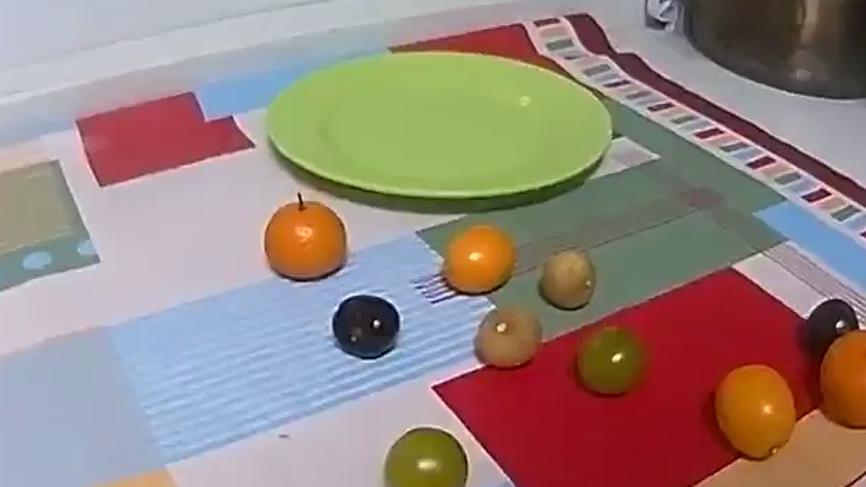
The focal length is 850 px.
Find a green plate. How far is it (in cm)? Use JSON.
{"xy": [402, 126], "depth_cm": 54.5}
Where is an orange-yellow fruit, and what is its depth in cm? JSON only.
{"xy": [865, 371], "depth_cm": 29.0}
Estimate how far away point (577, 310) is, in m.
0.383
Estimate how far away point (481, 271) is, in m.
0.386
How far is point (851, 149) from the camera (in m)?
0.514
